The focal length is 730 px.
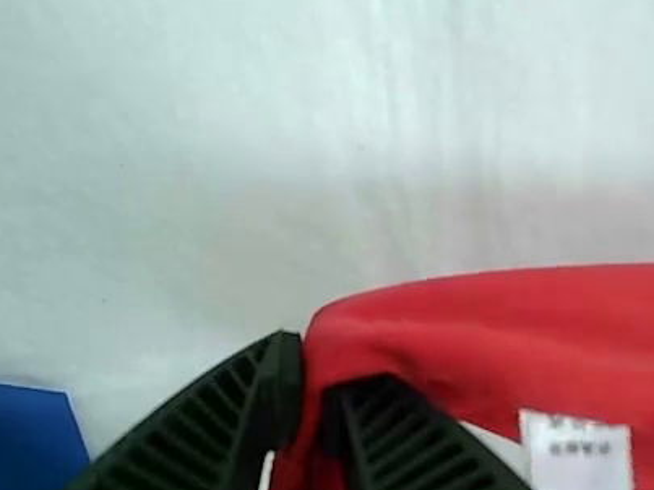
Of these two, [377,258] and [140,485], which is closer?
[140,485]

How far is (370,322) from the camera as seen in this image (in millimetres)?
129

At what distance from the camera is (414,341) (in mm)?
128

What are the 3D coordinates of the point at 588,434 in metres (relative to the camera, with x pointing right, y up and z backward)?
(0.047, -0.034, -0.129)

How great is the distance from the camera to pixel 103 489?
93mm

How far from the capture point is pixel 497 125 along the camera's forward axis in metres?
0.164

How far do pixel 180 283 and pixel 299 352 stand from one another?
0.205 feet

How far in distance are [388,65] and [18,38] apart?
89 mm

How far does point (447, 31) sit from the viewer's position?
16.2 centimetres

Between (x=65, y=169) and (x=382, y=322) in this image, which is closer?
(x=382, y=322)

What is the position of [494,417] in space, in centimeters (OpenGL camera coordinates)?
(3.1, -3.2, -13.6)

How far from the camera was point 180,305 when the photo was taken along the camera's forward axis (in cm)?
18.4

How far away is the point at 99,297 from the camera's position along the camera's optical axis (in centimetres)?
18.8

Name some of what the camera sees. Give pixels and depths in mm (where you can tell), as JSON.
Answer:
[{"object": "white table", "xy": [318, 60], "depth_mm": 168}, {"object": "red shirt", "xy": [609, 336], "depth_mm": 131}, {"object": "small white label", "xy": [576, 464]}]

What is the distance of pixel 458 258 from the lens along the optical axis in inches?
6.70

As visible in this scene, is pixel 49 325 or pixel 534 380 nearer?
pixel 534 380

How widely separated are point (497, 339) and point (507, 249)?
43mm

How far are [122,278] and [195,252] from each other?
0.021m
